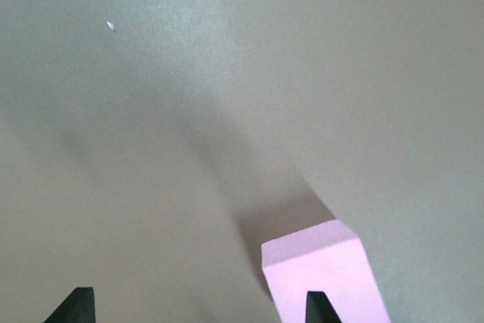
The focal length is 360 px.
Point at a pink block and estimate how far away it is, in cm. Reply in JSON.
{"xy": [323, 257], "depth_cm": 21.2}
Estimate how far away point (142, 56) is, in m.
0.27
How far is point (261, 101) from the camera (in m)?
0.27
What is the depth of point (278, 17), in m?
0.26
